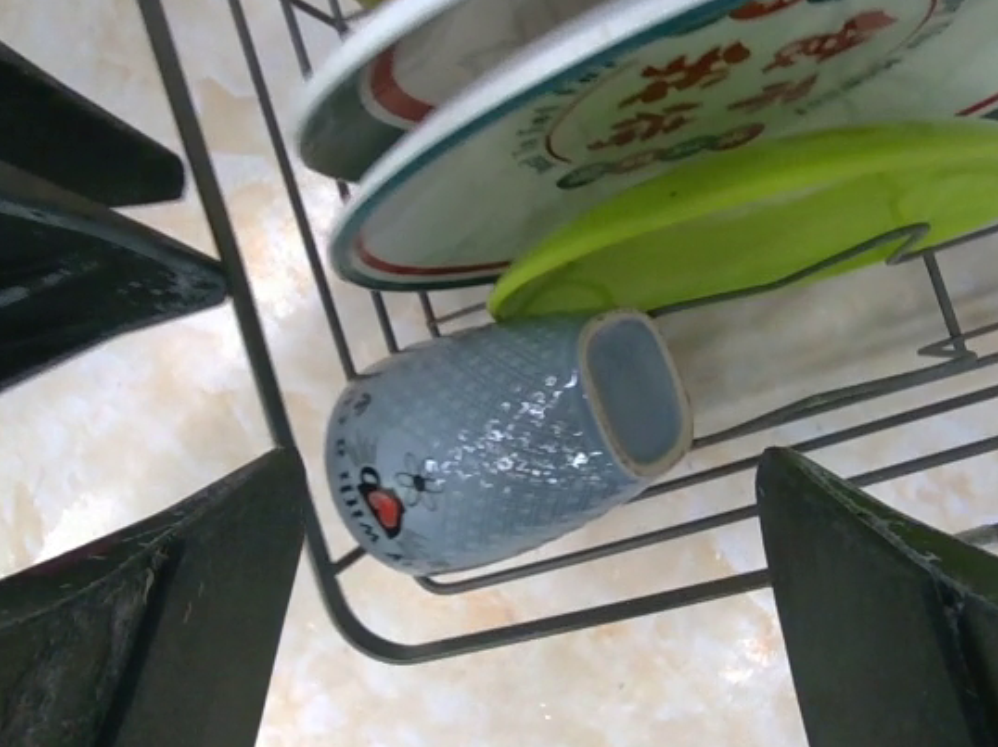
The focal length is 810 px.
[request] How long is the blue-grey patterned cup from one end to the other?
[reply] Maybe 10.0 cm.
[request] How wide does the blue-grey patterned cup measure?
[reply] Something like 5.7 cm.
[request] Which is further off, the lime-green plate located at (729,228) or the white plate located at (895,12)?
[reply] It would be the lime-green plate.
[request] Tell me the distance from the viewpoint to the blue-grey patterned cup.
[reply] It's roughly 19.8 cm from the lens.
